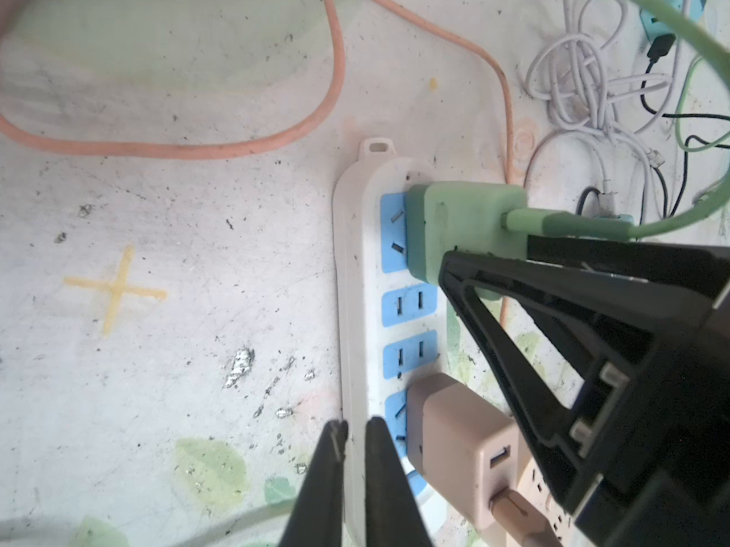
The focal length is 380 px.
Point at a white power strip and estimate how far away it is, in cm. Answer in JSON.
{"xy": [391, 307], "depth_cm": 17.8}
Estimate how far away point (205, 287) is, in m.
0.162
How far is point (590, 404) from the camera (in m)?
0.113
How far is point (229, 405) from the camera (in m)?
0.172
